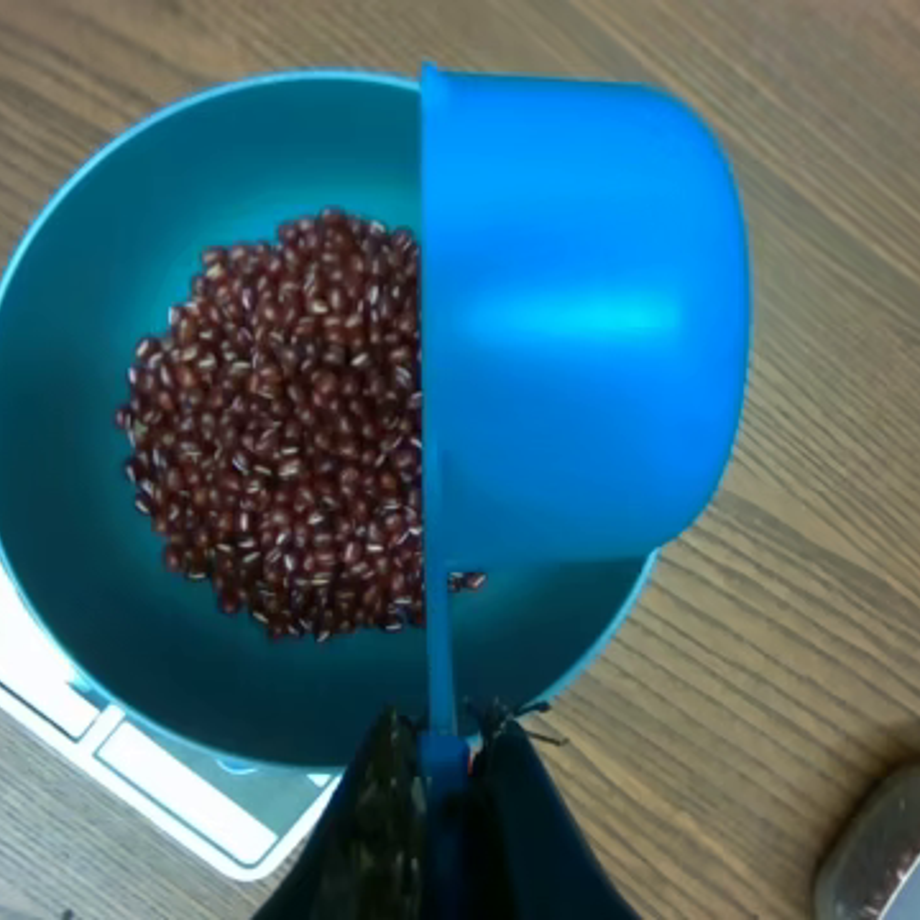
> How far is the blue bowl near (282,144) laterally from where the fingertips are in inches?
left by 2.0 in
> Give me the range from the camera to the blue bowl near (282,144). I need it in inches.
8.7 in
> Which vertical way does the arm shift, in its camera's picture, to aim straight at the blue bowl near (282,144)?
up
